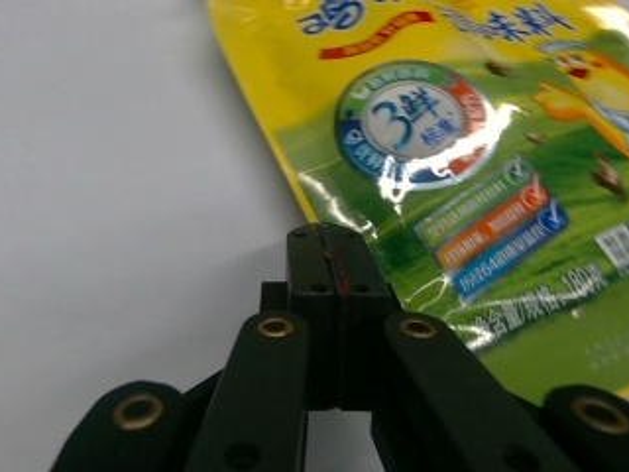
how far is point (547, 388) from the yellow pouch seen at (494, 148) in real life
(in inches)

2.3 inches

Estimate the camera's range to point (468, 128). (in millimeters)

116 millimeters

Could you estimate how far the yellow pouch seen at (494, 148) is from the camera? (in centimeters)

11.4 centimeters

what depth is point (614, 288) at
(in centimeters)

10.2 centimeters

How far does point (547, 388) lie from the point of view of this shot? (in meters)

0.085 meters

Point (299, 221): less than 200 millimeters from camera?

Yes

